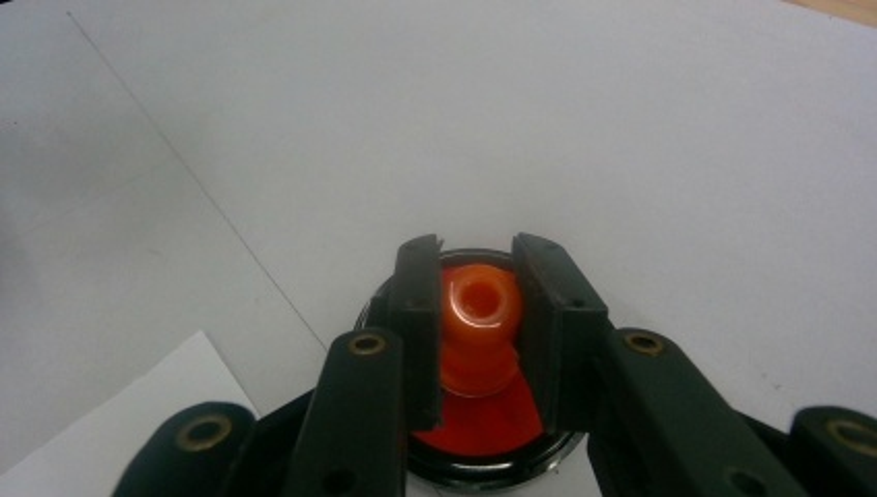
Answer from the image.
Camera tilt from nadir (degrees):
37
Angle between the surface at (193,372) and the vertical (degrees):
89
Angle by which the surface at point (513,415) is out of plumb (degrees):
74
